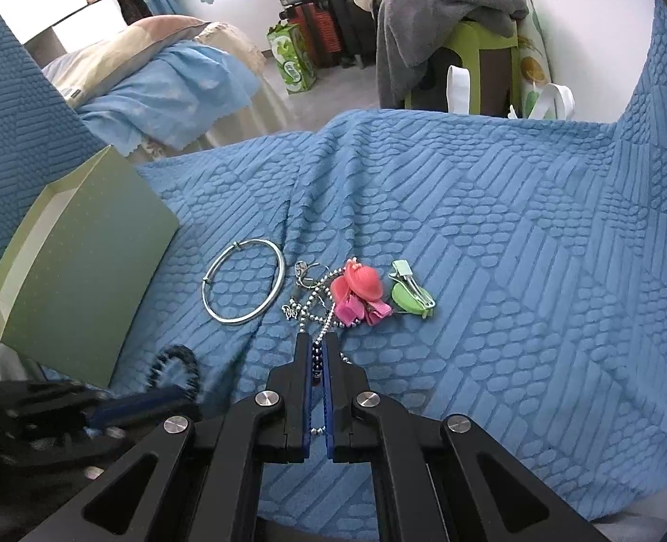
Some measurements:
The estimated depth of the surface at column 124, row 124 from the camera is 37.0 cm.
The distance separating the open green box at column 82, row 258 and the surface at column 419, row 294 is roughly 23.2 cm.
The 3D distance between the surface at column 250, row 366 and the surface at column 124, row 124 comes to 49.5 cm.
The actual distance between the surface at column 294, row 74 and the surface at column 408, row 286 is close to 139.5 cm.
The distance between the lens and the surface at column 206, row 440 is 6.2 cm.
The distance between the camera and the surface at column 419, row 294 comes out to 15.9 cm.
